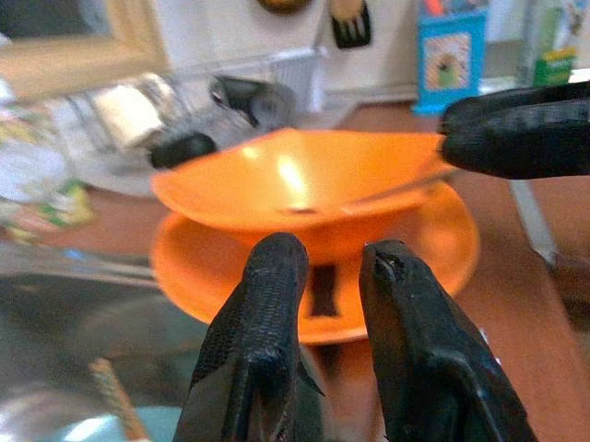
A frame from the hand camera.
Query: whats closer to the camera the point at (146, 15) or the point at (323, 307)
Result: point at (323, 307)
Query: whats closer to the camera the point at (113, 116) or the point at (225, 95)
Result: point at (113, 116)
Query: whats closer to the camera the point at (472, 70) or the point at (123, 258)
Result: point at (123, 258)
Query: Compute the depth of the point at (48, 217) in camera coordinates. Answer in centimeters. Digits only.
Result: 37.1
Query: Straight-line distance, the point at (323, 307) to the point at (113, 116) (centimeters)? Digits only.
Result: 41.5
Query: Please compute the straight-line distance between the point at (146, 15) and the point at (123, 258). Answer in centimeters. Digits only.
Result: 54.7
